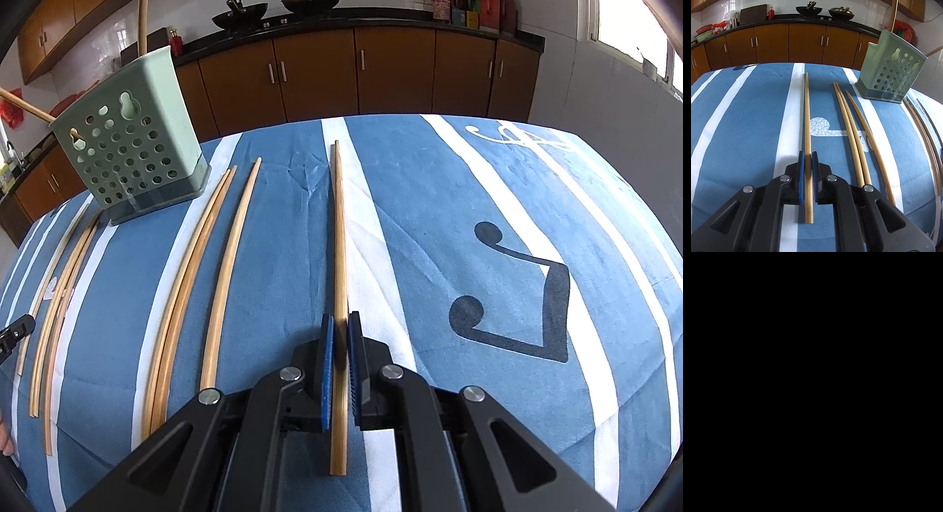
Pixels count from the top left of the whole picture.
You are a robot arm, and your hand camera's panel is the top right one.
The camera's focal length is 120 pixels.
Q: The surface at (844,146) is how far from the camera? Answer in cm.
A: About 14.4 cm.
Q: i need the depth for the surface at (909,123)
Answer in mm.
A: About 199 mm.
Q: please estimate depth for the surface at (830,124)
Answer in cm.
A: About 16.4 cm.
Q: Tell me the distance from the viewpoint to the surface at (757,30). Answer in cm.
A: About 80.3 cm.
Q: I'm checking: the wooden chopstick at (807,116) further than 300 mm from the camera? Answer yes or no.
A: No.
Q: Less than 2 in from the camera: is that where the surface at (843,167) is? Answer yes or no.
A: No.
